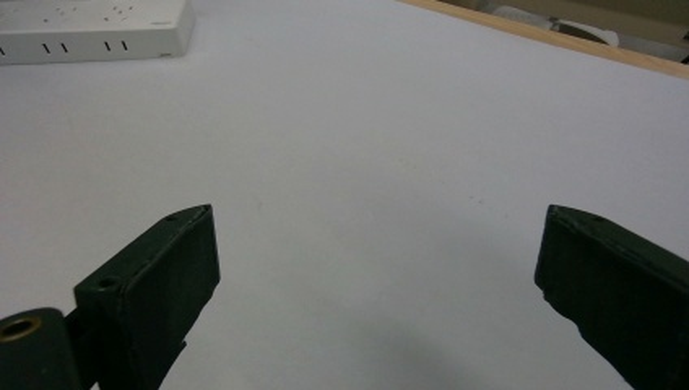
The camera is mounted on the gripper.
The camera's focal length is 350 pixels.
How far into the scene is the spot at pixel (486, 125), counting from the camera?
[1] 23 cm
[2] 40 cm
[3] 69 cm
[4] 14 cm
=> [1] 23 cm
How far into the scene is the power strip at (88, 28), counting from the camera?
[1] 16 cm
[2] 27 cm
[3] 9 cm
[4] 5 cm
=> [2] 27 cm
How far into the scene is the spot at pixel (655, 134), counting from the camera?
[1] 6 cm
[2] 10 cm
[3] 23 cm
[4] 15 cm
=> [3] 23 cm
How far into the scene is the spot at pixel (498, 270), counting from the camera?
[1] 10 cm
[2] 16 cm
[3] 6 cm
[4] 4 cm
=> [2] 16 cm
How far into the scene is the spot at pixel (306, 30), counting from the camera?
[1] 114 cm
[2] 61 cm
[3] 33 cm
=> [3] 33 cm
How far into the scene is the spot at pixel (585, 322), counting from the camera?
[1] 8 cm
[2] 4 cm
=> [1] 8 cm
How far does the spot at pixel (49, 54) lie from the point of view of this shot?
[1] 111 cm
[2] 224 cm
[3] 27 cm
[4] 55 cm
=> [3] 27 cm
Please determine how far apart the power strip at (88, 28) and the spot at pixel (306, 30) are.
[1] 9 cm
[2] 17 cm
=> [2] 17 cm
